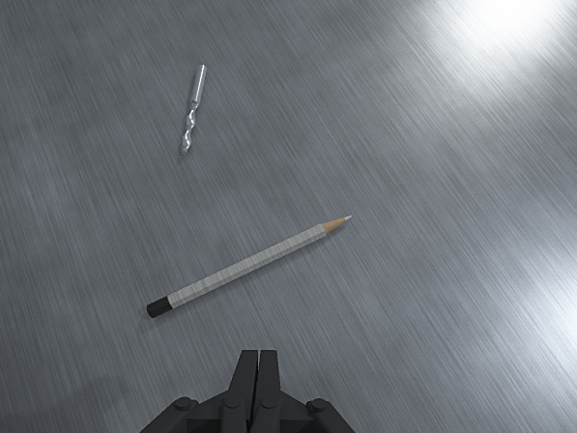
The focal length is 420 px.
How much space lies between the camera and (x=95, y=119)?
310mm

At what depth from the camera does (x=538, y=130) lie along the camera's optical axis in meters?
0.301

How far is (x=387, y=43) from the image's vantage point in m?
0.330

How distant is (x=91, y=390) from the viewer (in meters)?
0.245

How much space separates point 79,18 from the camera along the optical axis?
0.342 meters

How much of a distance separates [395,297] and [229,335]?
4.14 inches

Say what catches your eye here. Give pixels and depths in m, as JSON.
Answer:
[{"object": "pencil", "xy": [242, 268], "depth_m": 0.261}]

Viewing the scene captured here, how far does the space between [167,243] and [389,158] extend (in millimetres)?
161

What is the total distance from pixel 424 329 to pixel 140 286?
0.178 metres

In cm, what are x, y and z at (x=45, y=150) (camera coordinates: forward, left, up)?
(30.1, 17.3, 4.7)

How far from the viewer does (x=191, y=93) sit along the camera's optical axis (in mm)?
316

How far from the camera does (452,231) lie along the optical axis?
0.276m

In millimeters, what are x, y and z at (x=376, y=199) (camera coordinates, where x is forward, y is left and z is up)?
(285, -60, 11)

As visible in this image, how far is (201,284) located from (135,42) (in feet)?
0.674

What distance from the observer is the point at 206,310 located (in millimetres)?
261
